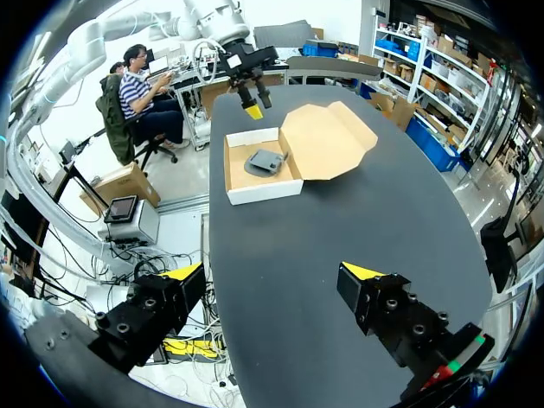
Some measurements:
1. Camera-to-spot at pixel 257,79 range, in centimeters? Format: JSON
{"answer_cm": 35.6}
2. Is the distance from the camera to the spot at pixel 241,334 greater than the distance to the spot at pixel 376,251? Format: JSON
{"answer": false}
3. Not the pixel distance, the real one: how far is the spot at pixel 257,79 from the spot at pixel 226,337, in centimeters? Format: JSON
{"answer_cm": 51.4}
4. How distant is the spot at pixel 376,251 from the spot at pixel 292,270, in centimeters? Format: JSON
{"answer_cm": 16.0}
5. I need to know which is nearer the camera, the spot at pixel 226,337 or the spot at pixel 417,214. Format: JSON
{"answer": "spot at pixel 226,337"}
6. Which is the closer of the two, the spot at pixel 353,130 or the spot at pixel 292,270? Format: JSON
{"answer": "spot at pixel 292,270"}
